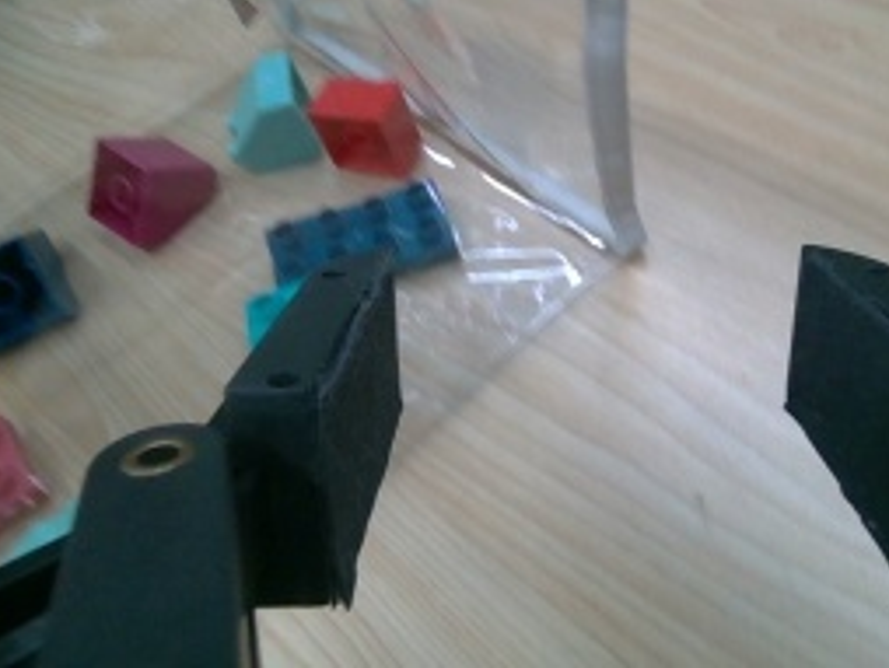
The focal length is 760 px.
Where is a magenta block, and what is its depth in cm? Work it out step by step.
Pixel: (152, 187)
Endpoints: (116, 229), (172, 144)
Apparent size = √((172 − 116)² + (229 − 144)²) = 102 px
Real size ≈ 3.8 cm
Depth = focal length × real size ÷ apparent size = 760 × 3.8 ÷ 102 = 28.3 cm
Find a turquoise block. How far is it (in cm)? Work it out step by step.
Pixel: (271, 131)
Endpoints: (256, 60), (279, 166)
Apparent size = √((279 − 256)² + (166 − 60)²) = 108 px
Real size ≈ 4.1 cm
Depth = focal length × real size ÷ apparent size = 760 × 4.1 ÷ 108 = 28.9 cm
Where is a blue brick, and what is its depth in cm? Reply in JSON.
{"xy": [5, 292], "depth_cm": 26.4}
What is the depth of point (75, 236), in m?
0.297
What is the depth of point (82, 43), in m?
0.370
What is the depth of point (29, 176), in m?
0.320
